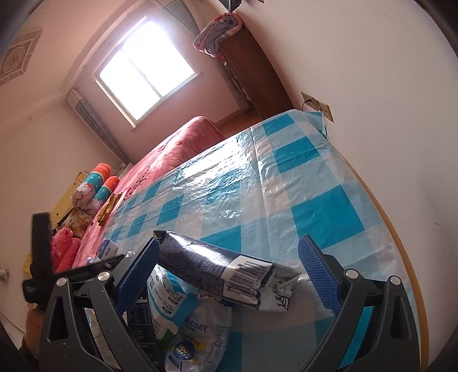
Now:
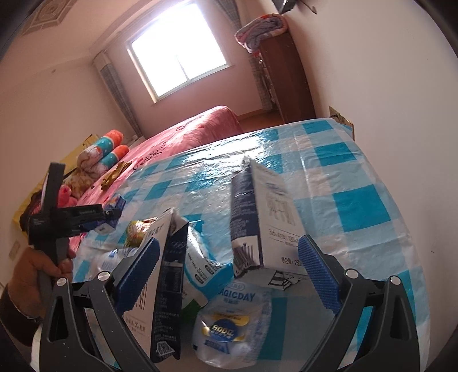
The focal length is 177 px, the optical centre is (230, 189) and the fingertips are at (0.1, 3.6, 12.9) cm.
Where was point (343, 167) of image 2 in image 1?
[305, 169]
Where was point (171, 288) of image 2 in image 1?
[143, 322]
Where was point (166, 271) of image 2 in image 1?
[136, 308]
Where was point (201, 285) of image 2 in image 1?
[169, 316]
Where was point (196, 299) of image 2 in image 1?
[169, 328]
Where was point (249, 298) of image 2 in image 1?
[202, 329]
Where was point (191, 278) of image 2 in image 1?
[160, 310]
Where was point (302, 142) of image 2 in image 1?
[262, 147]
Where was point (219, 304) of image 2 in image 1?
[184, 329]
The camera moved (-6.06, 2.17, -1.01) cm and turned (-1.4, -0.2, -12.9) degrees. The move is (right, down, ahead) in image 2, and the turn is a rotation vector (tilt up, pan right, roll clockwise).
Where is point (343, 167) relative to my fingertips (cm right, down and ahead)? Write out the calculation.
Match in image 1: (305, 169)
Lens distortion: too large to triangulate
Depth: about 20.0 cm
Right of the camera: about 15.2 cm
Down from the camera: about -3.0 cm
Offset = (right, down, depth) - fingertips = (15.2, -3.0, 20.0) - (0.1, 3.6, 12.9) = (15.1, -6.6, 7.1) cm
Would the fingertips close on that exact spot? no
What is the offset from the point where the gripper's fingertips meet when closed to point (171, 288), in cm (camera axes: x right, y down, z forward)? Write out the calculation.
Match in image 1: (143, 322)
Lens distortion: too large to triangulate
Depth: about 11.1 cm
Right of the camera: about -4.4 cm
Down from the camera: about 7.4 cm
Offset = (right, down, depth) - fingertips = (-4.4, 7.4, 11.1) - (0.1, 3.6, 12.9) = (-4.5, 3.8, -1.8) cm
Would the fingertips close on that exact spot? no
